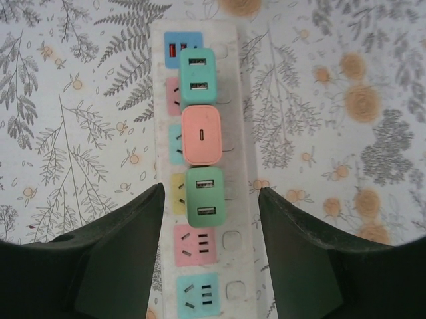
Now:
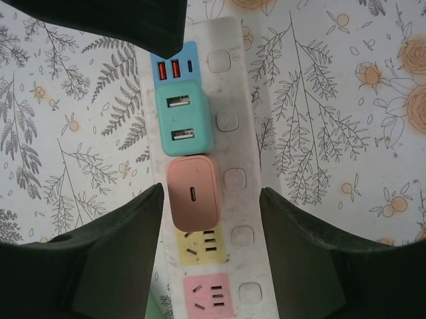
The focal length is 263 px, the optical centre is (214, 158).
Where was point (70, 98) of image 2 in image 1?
[77, 60]
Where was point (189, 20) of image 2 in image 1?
[192, 16]
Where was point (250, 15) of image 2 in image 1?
[238, 19]
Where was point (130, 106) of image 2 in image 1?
[134, 74]
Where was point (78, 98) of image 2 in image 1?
[85, 61]
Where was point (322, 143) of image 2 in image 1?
[288, 121]
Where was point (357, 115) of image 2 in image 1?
[313, 102]
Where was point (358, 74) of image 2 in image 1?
[313, 73]
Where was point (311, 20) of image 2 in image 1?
[282, 31]
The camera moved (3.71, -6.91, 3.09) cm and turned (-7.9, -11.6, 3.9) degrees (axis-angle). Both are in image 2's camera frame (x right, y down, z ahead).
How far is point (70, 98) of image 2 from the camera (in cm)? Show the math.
In image 1: (77, 60)
Lens distortion: small
With the camera's turn undone = (77, 60) rotated by (7.9, 11.6, -3.9) degrees = (126, 34)
Disparity in y = 34 - 98 = -64 px
Pixels from centre = 34 - 158 = -124 px
Depth = (focal length * move down - pixels from centre * move ahead) / disparity = (263 * (-6.91) - (-124) * 3.09) / (-64) = (-1817.33 - (-383.16)) / (-64) = -1434.17 / (-64) = 22.4 cm
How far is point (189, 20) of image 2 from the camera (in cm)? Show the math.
In image 1: (192, 16)
Lens distortion: small
With the camera's turn undone = (192, 16) rotated by (7.9, 11.6, -3.9) degrees = (234, -35)
Disparity in y = -35 - 20 = -55 px
Pixels from centre = -35 - 158 = -193 px
Depth = (focal length * move down - pixels from centre * move ahead) / disparity = (263 * (-6.91) - (-193) * 3.09) / (-55) = (-1817.33 - (-596.37)) / (-55) = -1220.96 / (-55) = 22.2 cm
